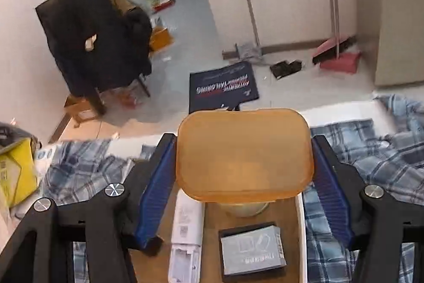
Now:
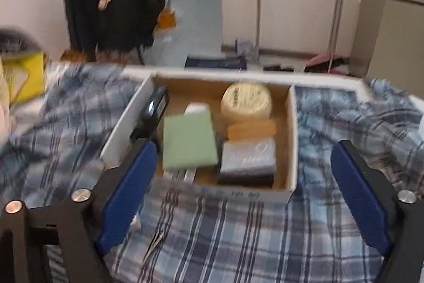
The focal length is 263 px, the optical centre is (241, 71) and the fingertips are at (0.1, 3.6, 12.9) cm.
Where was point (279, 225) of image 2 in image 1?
out of view
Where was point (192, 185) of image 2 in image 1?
out of view
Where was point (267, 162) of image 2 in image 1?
[273, 260]
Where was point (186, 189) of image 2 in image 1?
out of view
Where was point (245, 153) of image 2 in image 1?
[246, 251]
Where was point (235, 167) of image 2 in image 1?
[239, 269]
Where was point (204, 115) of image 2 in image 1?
[197, 206]
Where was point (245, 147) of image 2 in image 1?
[245, 244]
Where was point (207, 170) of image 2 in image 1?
[212, 267]
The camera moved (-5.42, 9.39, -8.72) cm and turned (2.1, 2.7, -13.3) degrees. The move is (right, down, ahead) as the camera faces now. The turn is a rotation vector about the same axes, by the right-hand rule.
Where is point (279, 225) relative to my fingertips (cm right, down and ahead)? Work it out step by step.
Same point in image 1: out of view, so can't triangulate
Depth by eye ≈ 26.1 cm
Right of the camera ≈ 4.3 cm
Down from the camera ≈ 17.5 cm
Offset = (right, down, depth) - fingertips = (4.3, 17.5, 26.1) - (0.1, 3.6, 12.9) = (4.2, 13.9, 13.2) cm
Between the fingers? no
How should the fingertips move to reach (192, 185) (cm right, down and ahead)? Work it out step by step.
Same point in image 1: out of view, so can't triangulate
Depth by eye ≈ 27.5 cm
Right of the camera ≈ -5.6 cm
Down from the camera ≈ 12.9 cm
Offset = (right, down, depth) - fingertips = (-5.6, 12.9, 27.5) - (0.1, 3.6, 12.9) = (-5.7, 9.3, 14.6) cm
Between the fingers? no
